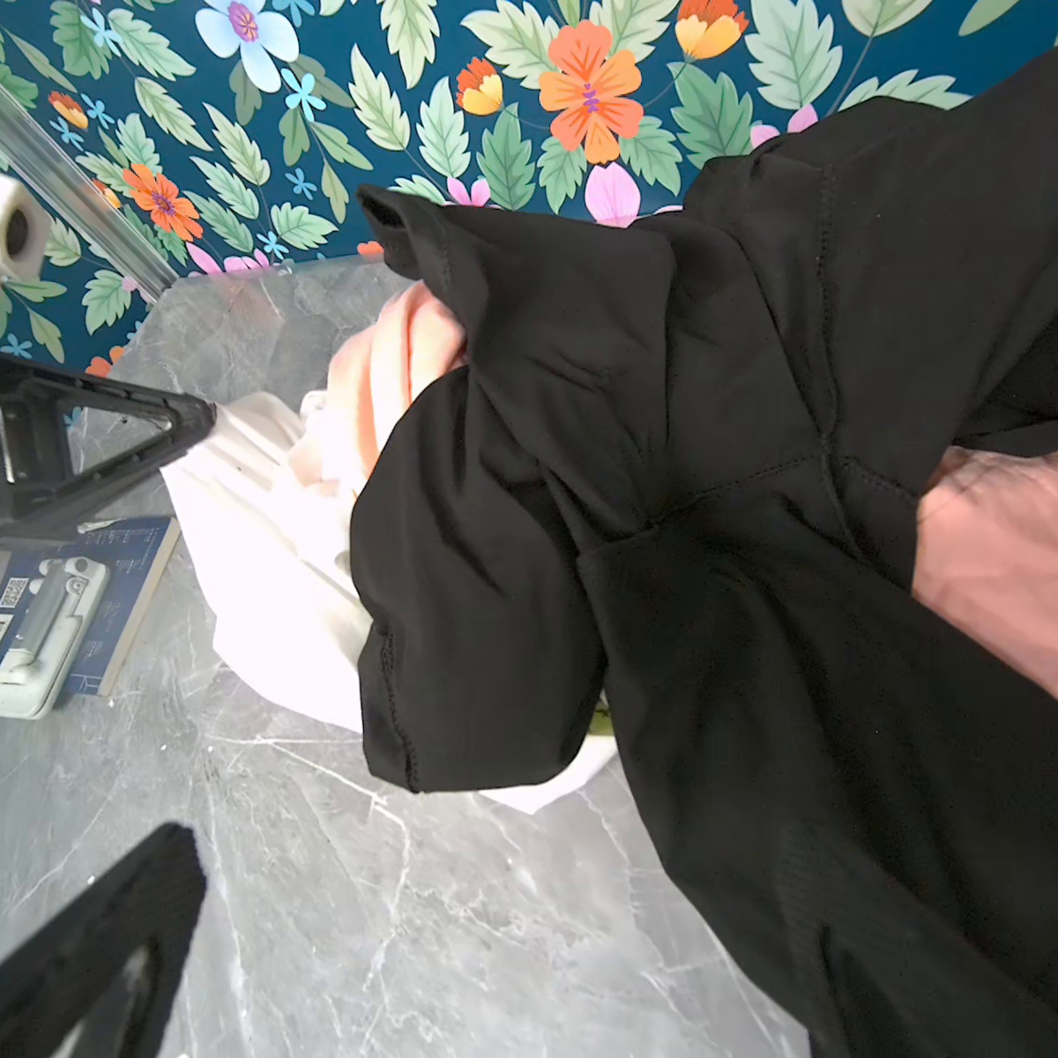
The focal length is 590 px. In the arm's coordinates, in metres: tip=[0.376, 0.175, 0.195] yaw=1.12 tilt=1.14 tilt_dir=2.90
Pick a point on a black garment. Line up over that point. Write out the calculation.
Black garment: pixel (920, 244)
Going straight down, the gripper lands at: (667, 916)
Offset right in the picture ≈ 0.144 m
Offset up in the picture ≈ 0.192 m
Picture right, in the arm's axes = (cos(yaw), sin(yaw)) = (cos(1.12), sin(1.12)) = (0.436, 0.900)
Picture up, in the arm's axes = (-sin(yaw), cos(yaw)) = (-0.900, 0.436)
Move = offset right · picture right + offset up · picture up = 0.144 · (0.436, 0.900) + 0.192 · (-0.900, 0.436) = (-0.110, 0.213) m
Goal = tip + move = (0.376, 0.175) + (-0.110, 0.213) = (0.266, 0.388) m
Length of the move = √((-0.110)² + 0.213²) = 0.240 m
Lined up before the move (within 0.02 m)? 0.240 ≥ 0.02, so no
